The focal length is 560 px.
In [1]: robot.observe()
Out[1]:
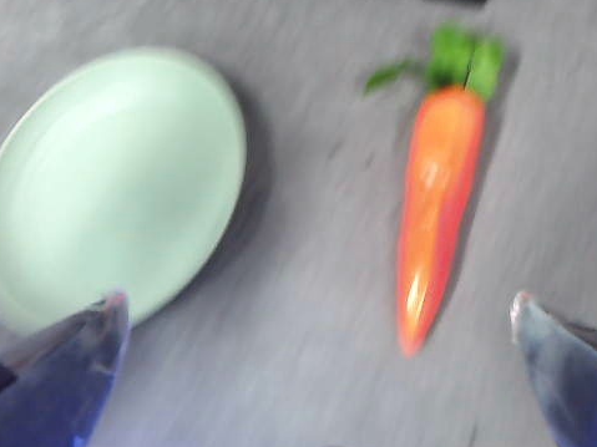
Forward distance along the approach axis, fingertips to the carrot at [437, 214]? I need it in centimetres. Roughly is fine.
16
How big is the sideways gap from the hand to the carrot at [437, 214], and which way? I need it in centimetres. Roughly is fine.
6 right
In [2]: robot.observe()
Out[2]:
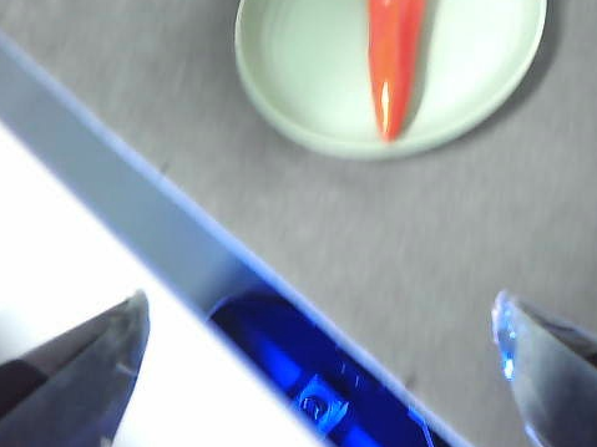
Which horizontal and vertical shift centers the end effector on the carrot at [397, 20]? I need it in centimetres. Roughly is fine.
4 right, then 5 up
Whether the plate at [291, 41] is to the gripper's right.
No.
